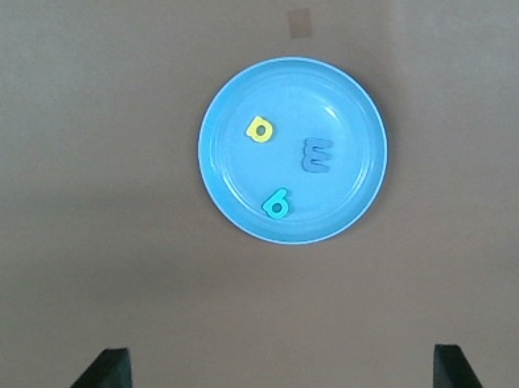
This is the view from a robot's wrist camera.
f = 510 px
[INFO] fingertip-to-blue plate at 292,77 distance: 408 millimetres
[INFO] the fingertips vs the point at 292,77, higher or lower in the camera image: lower
